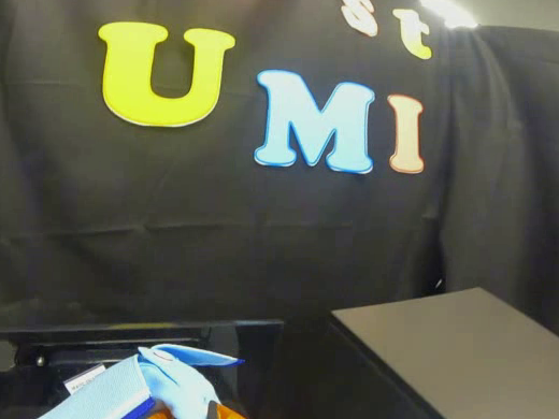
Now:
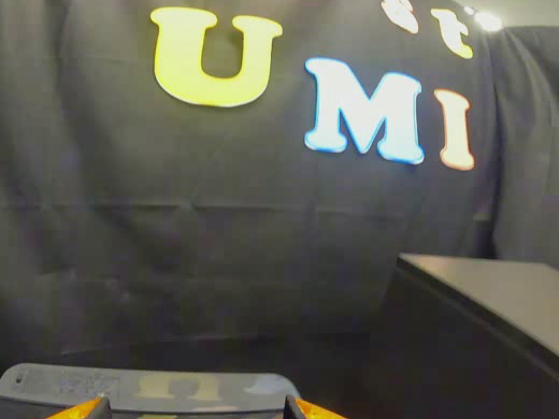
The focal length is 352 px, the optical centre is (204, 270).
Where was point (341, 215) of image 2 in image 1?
[289, 228]
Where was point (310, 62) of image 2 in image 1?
[262, 75]
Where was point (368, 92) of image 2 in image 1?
[319, 104]
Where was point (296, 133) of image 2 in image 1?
[245, 150]
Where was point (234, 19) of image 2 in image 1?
[186, 33]
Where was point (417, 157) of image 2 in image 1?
[366, 167]
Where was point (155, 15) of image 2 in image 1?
[103, 31]
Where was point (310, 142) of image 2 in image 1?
[259, 158]
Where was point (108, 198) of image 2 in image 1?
[62, 226]
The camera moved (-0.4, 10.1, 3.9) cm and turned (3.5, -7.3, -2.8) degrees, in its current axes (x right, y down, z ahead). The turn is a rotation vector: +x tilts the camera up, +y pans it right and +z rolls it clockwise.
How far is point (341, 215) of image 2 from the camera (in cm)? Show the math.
Match in image 1: (289, 228)
Lens distortion: too large to triangulate
Depth ≈ 84.6 cm
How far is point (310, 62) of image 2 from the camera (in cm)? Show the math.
Match in image 1: (262, 75)
Lens distortion: too large to triangulate
Depth ≈ 71.4 cm
